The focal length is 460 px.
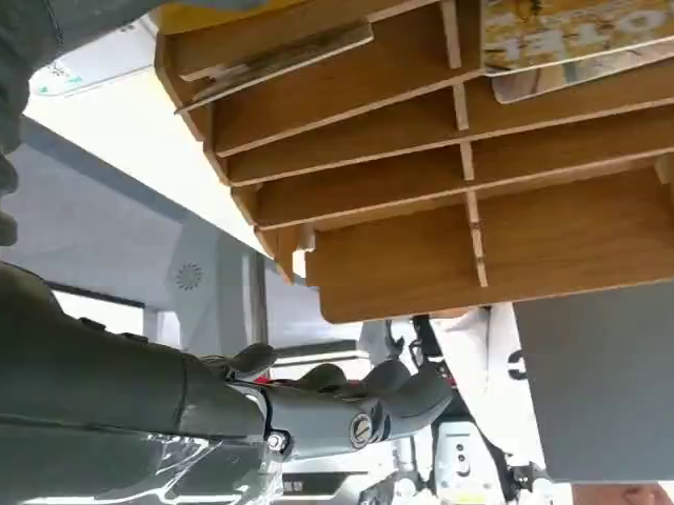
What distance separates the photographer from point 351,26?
149 millimetres

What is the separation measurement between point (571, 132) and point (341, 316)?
0.519 feet

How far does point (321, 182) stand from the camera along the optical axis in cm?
22.1

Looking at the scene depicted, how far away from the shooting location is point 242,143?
0.18 m

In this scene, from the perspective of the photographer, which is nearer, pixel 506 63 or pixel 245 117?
pixel 506 63

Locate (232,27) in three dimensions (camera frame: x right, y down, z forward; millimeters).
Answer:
(-37, -80, 161)

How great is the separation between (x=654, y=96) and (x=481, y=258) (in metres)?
0.10

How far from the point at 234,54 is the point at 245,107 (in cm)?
3.3

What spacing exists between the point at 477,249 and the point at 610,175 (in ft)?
0.31

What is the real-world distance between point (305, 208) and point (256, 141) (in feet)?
0.15

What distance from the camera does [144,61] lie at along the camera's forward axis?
0.700 feet

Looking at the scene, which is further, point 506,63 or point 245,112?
point 245,112

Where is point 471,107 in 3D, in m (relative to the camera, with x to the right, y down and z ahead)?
(0.053, -0.057, 0.180)

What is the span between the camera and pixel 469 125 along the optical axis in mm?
178

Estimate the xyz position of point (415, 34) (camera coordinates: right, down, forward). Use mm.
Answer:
(30, -83, 173)

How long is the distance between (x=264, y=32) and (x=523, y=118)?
0.10 m

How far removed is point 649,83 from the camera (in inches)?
6.48

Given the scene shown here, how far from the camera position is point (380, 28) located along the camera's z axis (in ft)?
0.59

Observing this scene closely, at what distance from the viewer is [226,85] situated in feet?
0.53

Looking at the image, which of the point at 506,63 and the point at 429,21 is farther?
the point at 429,21

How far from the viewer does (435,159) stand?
0.685 ft
